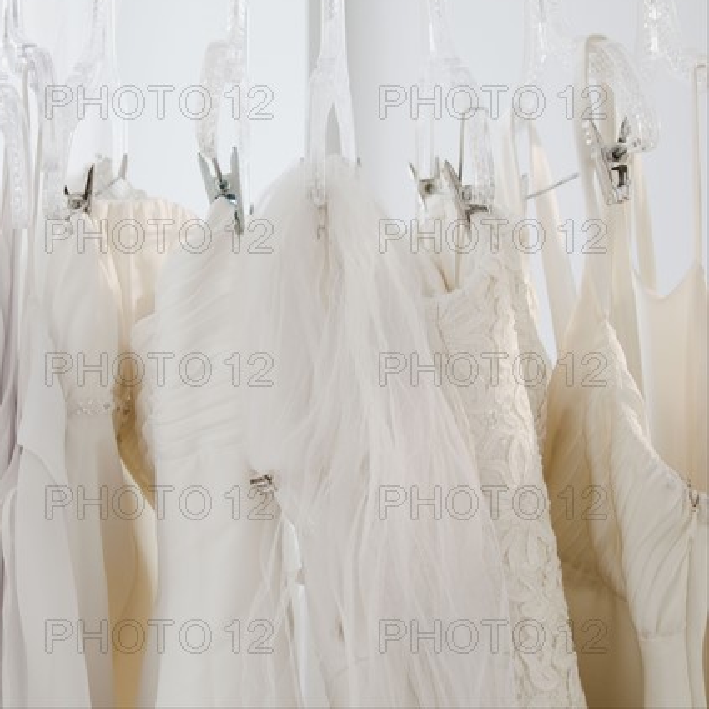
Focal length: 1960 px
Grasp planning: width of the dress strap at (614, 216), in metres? 0.03m
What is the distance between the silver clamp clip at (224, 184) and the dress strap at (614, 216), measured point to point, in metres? 0.29m
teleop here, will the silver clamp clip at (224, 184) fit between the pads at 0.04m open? yes
